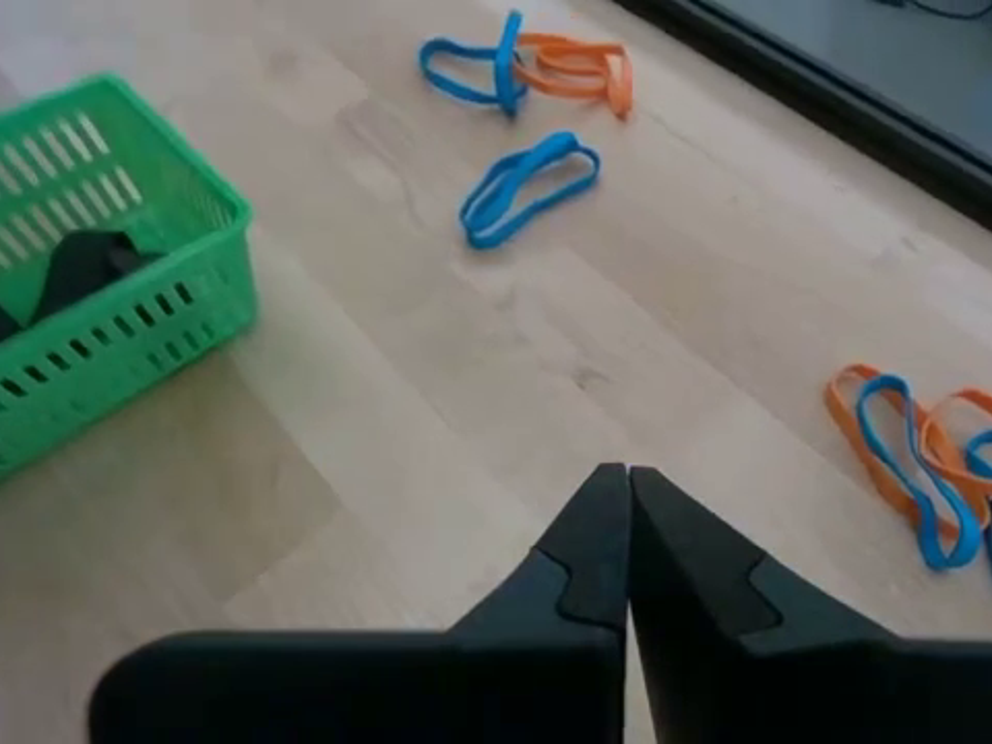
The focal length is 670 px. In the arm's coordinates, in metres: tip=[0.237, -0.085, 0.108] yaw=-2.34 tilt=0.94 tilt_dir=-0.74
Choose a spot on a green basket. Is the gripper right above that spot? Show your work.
Green basket: pixel (77, 164)
Spot straight below the gripper: (618, 644)
Offset right in the image ~ -0.215 m
Offset up in the image ~ 0.173 m
Image right, in the arm's axes = (cos(yaw), sin(yaw)) = (cos(-2.34), sin(-2.34)) = (-0.696, -0.718)
Image up, in the arm's axes = (-sin(yaw), cos(yaw)) = (0.718, -0.696)
Move = offset right * image right + offset up * image up = -0.215 * (-0.696, -0.718) + 0.173 * (0.718, -0.696) = (0.274, 0.034) m
Goal = tip + move = (0.237, -0.085) + (0.274, 0.034) = (0.511, -0.051) m
Length of the move = sqrt(0.274**2 + 0.034**2) = 0.276 m
Lined up (within 0.02 m)? 0.276 >= 0.02, so no
